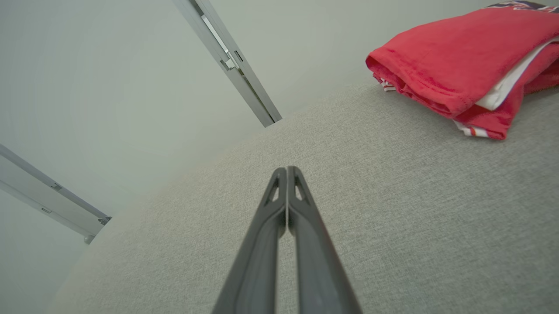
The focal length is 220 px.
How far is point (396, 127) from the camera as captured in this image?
245 mm

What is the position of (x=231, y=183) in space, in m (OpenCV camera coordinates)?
(-0.075, 0.046, 0.339)

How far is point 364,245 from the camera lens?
172 millimetres

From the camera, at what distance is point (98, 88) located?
701mm

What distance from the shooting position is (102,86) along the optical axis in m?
0.70

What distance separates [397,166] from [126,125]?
89.8 cm

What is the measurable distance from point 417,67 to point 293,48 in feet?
1.55

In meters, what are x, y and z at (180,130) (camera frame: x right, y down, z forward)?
(-0.366, -0.088, 0.795)

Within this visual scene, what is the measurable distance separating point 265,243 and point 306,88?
0.69 metres

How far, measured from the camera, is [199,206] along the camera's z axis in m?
0.34

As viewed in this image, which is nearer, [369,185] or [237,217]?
[369,185]

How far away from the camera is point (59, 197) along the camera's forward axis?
3.269ft

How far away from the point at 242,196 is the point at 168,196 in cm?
24.2

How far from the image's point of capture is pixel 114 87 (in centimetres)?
70.0

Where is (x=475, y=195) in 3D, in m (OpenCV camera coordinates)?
(0.147, 0.031, 0.157)

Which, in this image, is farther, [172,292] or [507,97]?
[172,292]

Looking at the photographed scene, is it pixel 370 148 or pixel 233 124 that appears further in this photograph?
pixel 233 124

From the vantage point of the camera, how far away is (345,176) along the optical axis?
230 millimetres

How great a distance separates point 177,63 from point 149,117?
236 millimetres

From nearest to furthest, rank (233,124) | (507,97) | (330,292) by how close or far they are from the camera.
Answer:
(330,292), (507,97), (233,124)

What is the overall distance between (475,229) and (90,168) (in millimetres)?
1221

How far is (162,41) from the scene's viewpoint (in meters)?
0.62

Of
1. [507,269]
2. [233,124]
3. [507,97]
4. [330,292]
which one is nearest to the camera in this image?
[330,292]
